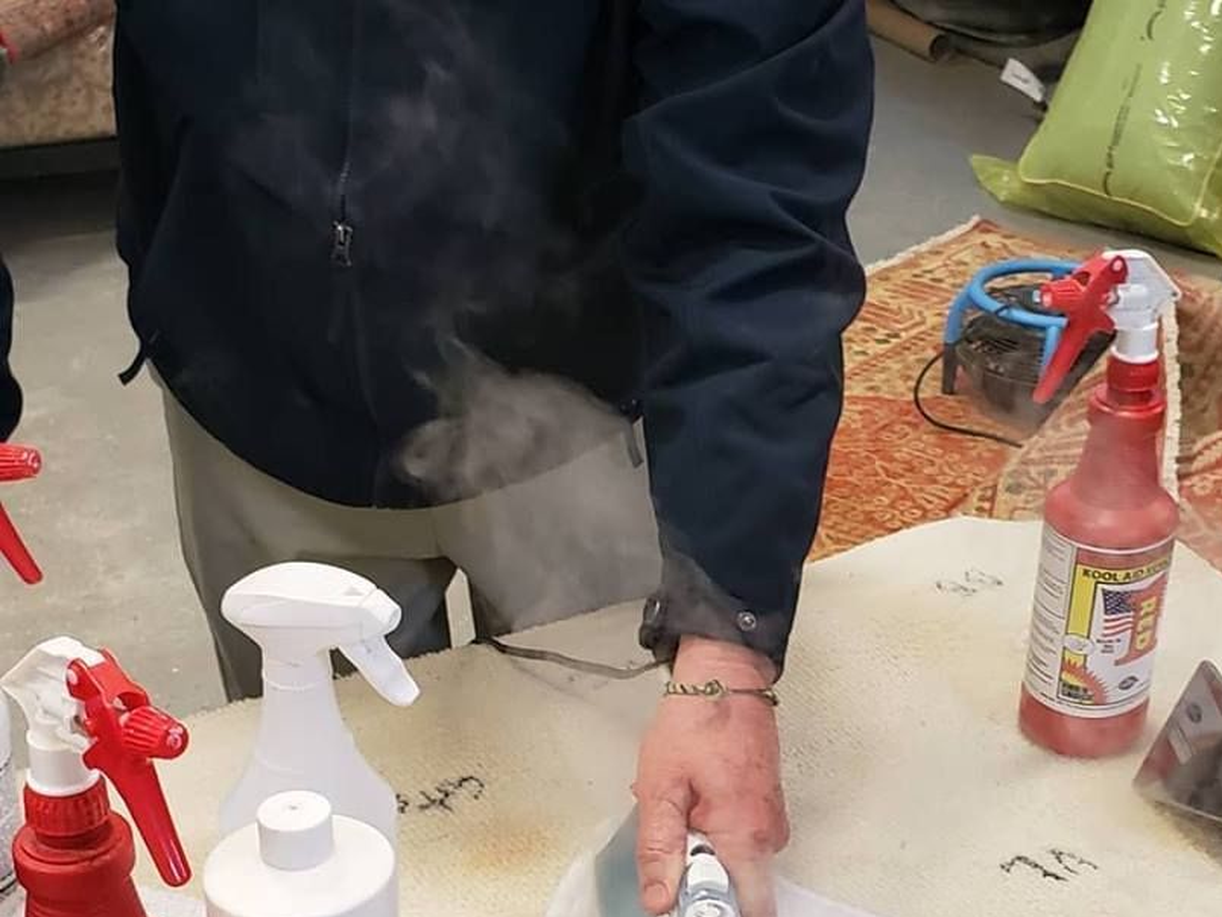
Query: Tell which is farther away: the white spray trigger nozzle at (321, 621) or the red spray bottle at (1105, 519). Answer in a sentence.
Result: Out of the white spray trigger nozzle at (321, 621) and the red spray bottle at (1105, 519), the one further from the camera is the red spray bottle.
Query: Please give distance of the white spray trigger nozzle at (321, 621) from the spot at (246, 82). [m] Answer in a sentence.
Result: The direct distance between the white spray trigger nozzle at (321, 621) and the spot at (246, 82) works out to 0.455 m.
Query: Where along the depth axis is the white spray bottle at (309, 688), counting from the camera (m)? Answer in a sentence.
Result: The range from the camera to the white spray bottle at (309, 688) is 1.398 m.
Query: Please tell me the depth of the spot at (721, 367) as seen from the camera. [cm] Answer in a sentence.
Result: Along the camera's viewing axis, the spot at (721, 367) is 164.1 cm out.
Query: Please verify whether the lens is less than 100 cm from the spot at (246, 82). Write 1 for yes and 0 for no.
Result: 0
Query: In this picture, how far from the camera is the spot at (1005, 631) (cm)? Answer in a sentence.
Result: Along the camera's viewing axis, the spot at (1005, 631) is 196.6 cm out.
